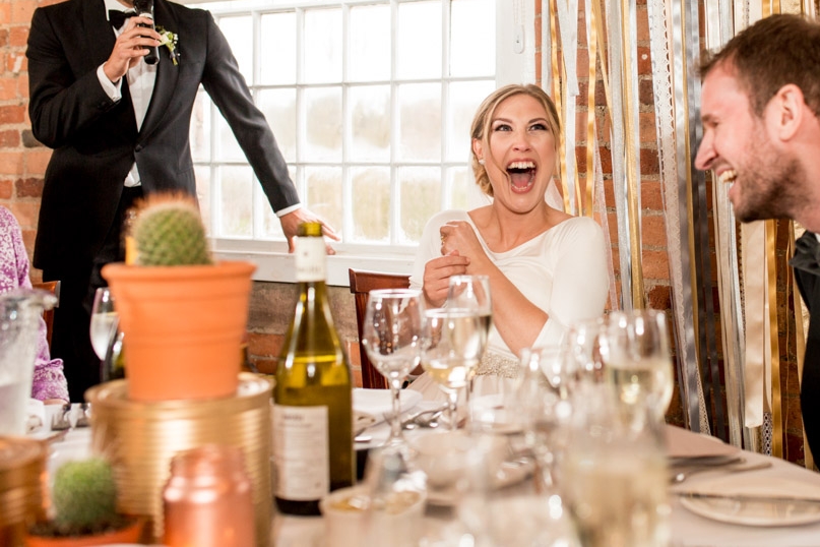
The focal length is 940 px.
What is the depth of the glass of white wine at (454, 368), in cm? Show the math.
Endpoints: (467, 309), (454, 428)
Physical span ≈ 15.1 cm
Span in the image = √((467 - 454)² + (428 - 309)²) = 120 px
Depth = focal length × physical span / span in the image = 940 × 15.1 / 120 = 118.3 cm
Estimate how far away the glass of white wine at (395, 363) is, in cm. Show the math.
Endpoints: (400, 289), (387, 446)
Physical span ≈ 19.9 cm
Span in the image = √((400 - 387)² + (446 - 289)²) = 158 px
Depth = focal length × physical span / span in the image = 940 × 19.9 / 158 = 118.4 cm
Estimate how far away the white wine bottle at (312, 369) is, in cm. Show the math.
Endpoints: (309, 222), (314, 515)
Physical span ≈ 32.6 cm
Span in the image = √((314 - 309)² + (515 - 222)²) = 293 px
Depth = focal length × physical span / span in the image = 940 × 32.6 / 293 = 104.6 cm
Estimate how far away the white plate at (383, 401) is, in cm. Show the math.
Endpoints: (352, 398), (422, 399)
Physical span ≈ 10.7 cm
Span in the image = √((422 - 352)² + (399 - 398)²) = 70 px
Depth = focal length × physical span / span in the image = 940 × 10.7 / 70 = 143.7 cm
